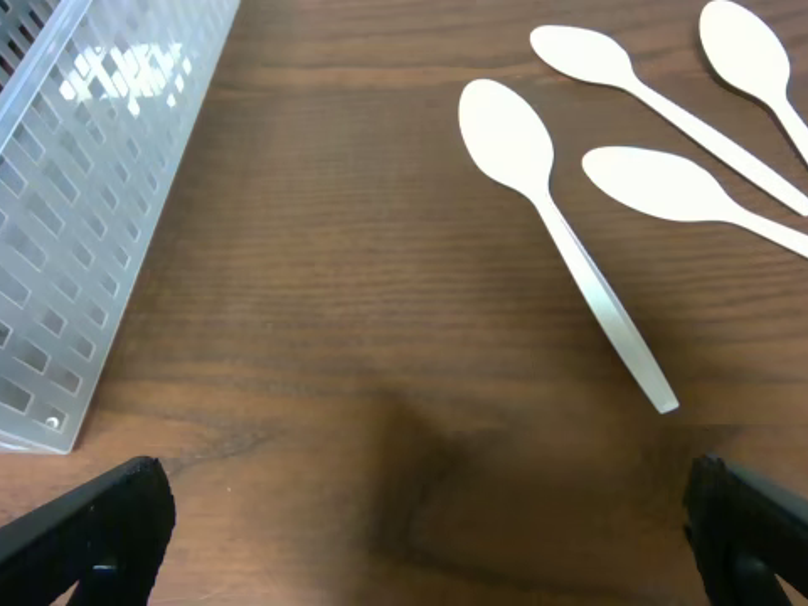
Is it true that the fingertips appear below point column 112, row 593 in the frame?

No.

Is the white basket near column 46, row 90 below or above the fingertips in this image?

The white basket near column 46, row 90 appears above the fingertips in the image.

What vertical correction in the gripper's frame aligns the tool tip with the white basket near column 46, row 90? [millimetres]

The up/down offset of the white basket near column 46, row 90 from the tool axis, in the tool frame, is 60 mm up.

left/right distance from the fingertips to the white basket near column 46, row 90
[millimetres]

Laterally, the white basket near column 46, row 90 lies away from the gripper tips by 122 mm left.

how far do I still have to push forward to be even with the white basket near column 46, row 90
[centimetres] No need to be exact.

In the gripper's forward direction, the gap from the tips to the white basket near column 46, row 90 measures 12 cm.

